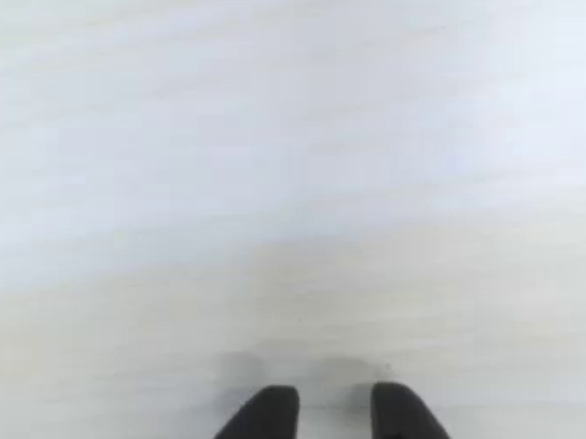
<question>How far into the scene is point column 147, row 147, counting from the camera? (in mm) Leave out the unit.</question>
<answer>124</answer>
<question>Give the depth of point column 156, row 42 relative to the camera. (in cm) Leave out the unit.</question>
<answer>12.3</answer>
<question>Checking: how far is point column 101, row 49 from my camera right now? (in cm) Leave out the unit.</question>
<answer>12.5</answer>
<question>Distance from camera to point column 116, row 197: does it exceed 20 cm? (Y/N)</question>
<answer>N</answer>
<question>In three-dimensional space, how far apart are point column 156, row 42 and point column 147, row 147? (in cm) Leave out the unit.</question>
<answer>2.2</answer>
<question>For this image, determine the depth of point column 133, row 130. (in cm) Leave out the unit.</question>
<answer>12.4</answer>
